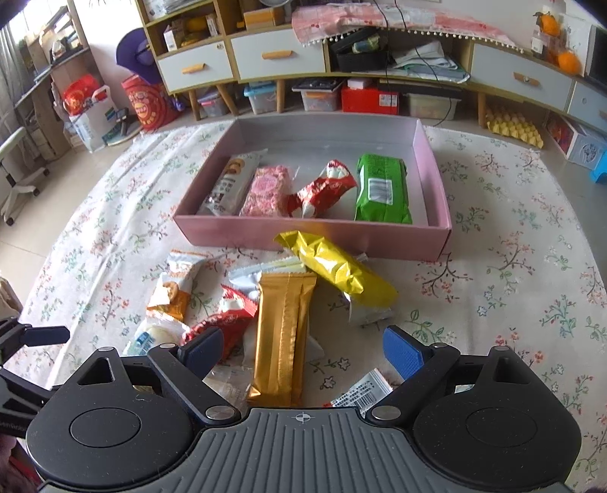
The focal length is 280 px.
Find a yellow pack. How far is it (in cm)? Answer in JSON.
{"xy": [337, 265], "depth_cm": 17.5}
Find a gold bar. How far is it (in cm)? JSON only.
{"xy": [282, 337], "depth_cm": 18.5}
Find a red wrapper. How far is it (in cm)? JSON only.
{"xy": [326, 187], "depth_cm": 25.7}
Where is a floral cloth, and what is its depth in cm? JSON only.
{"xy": [511, 265], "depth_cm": 22.1}
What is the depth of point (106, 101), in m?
1.19
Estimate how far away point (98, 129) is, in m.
1.25
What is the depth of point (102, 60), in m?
1.11
